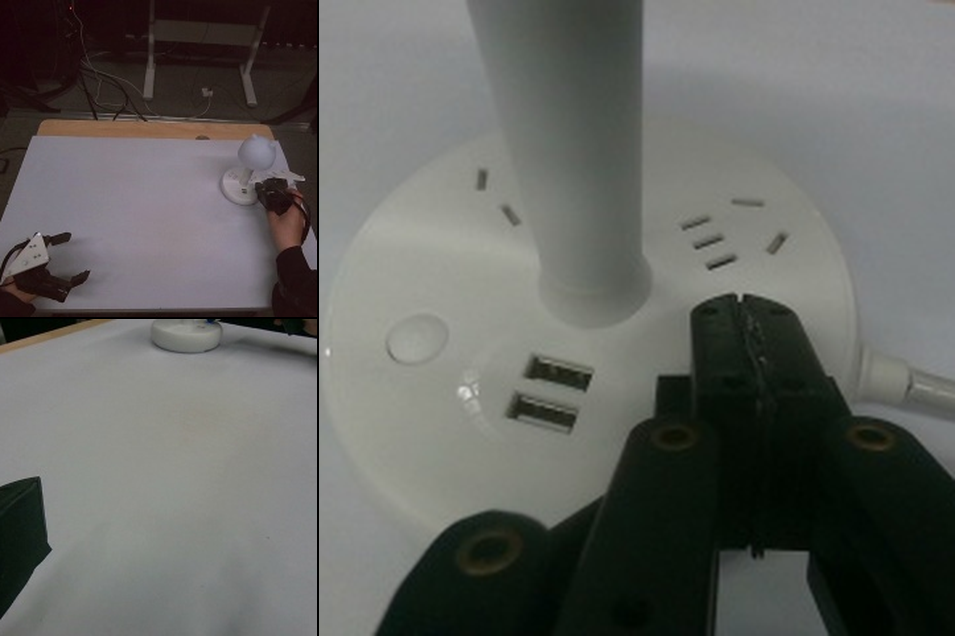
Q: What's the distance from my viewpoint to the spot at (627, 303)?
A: 12.3 cm.
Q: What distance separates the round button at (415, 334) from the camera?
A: 12.3 cm.
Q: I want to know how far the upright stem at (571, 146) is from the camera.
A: 8.7 cm.
